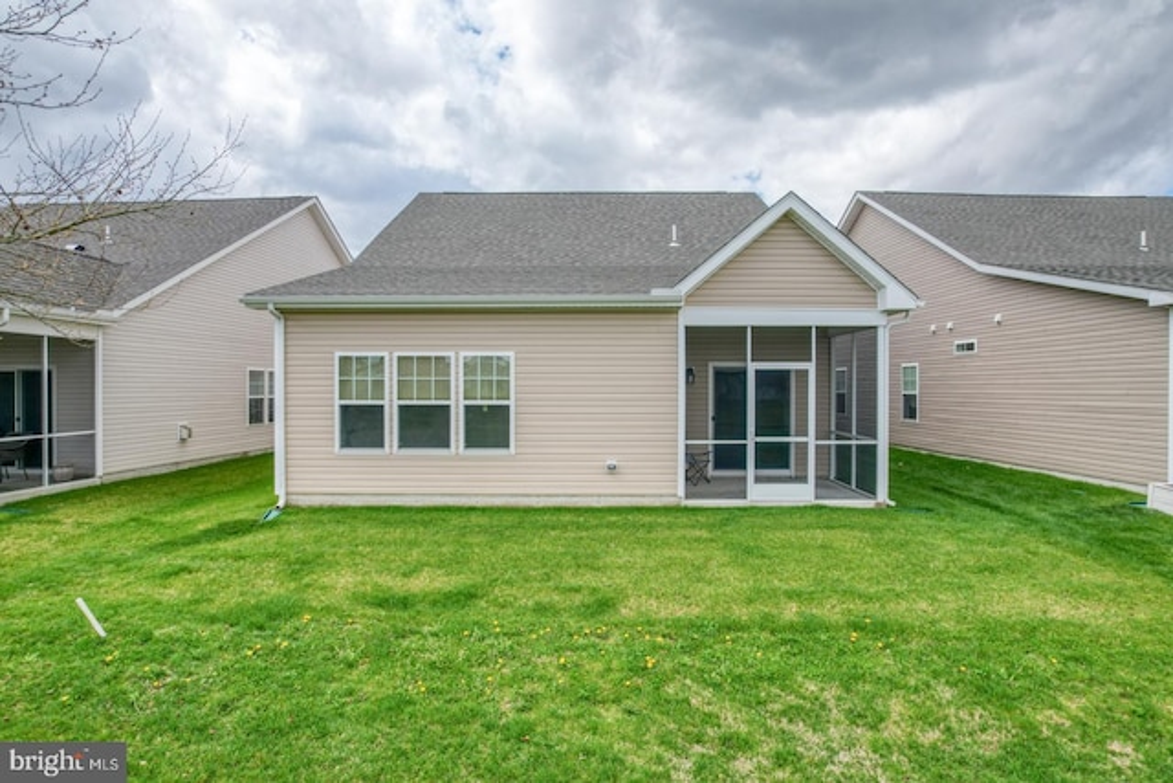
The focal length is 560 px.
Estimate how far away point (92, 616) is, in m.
4.54
